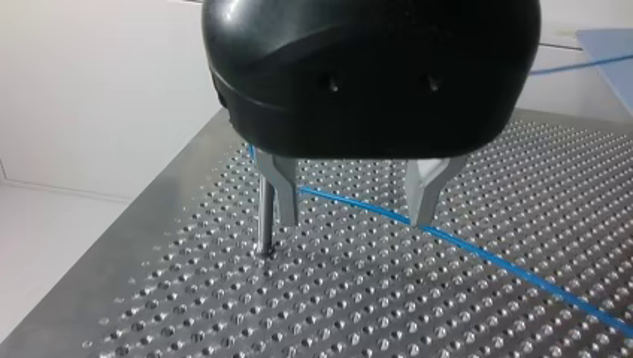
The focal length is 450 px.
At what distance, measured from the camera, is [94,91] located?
1360 millimetres

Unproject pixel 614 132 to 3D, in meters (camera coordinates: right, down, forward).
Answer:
(0.461, -0.097, 0.717)

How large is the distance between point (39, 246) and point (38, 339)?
4.084ft

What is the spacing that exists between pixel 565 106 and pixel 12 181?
5.805 feet

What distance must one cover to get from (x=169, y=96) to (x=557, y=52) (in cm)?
104.9

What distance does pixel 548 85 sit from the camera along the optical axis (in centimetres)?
116.8

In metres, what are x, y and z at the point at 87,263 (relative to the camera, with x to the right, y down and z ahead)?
(-0.176, 0.053, 0.343)

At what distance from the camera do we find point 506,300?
35.6 centimetres

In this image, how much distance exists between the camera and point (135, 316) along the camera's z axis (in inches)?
11.98

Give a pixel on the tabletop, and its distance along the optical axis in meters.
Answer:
(373, 313), 0.329 meters

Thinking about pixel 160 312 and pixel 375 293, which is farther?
pixel 375 293

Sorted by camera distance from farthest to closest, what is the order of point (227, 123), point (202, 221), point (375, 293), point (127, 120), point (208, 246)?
point (127, 120), point (227, 123), point (202, 221), point (208, 246), point (375, 293)

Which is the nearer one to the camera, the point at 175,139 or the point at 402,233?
the point at 402,233

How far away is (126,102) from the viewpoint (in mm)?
1361

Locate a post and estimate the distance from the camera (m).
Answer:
[264, 217], 0.358 m

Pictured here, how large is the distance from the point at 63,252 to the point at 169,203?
1.104 metres

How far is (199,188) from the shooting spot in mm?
449

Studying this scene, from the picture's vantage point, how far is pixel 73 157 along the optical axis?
1495 millimetres

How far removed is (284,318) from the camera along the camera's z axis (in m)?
0.319
